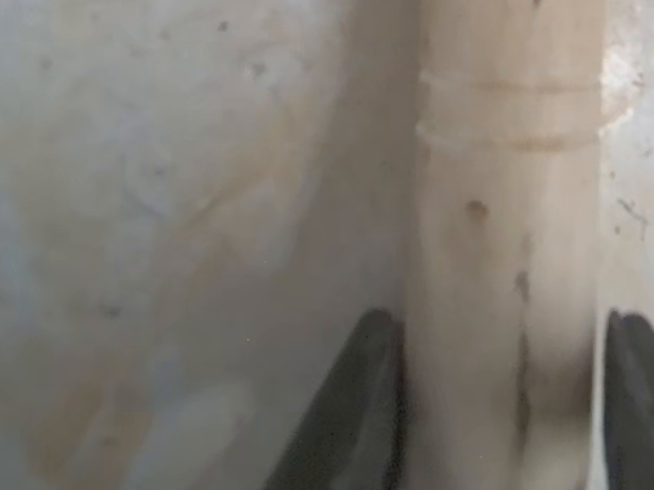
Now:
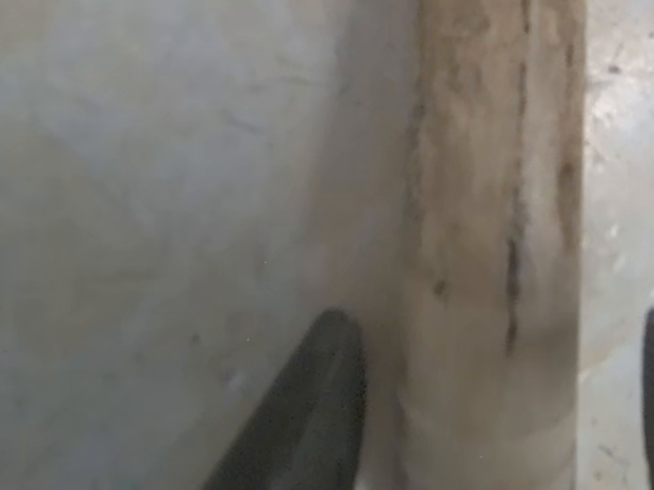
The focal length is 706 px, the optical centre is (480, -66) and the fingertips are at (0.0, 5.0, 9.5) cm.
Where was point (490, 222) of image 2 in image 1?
out of view
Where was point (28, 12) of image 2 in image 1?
out of view
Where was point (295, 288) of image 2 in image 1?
out of view
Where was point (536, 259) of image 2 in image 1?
out of view
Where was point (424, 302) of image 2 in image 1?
out of view
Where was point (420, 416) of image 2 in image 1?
[440, 81]
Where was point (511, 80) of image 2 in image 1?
out of view
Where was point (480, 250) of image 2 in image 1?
out of view
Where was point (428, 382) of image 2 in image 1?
[450, 41]
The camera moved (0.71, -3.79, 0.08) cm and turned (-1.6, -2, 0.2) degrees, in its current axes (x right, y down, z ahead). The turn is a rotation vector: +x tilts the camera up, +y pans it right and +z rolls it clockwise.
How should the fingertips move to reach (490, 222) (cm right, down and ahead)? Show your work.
In image 1: out of view, so can't triangulate
Depth: about 7.8 cm
Right of the camera: about 0.1 cm
Down from the camera: about 3.0 cm
Offset = (right, down, depth) - fingertips = (0.1, 3.0, 7.8) - (0.0, 5.0, 9.5) = (0.1, -2.0, -1.7) cm
Would the fingertips close on that exact spot? no
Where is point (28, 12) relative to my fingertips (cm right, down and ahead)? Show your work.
In image 1: out of view, so can't triangulate
Depth: about 7.9 cm
Right of the camera = (x - centre x) * depth / focal length = (28 - 480) * 7.9 / 706 = -5.1 cm
Down from the camera = (y - centre y) * depth / focal length = (12 - (-66)) * 7.9 / 706 = 0.9 cm
Offset = (right, down, depth) - fingertips = (-5.1, 0.9, 7.9) - (0.0, 5.0, 9.5) = (-5.1, -4.1, -1.6) cm
Would the fingertips close on that exact spot? no
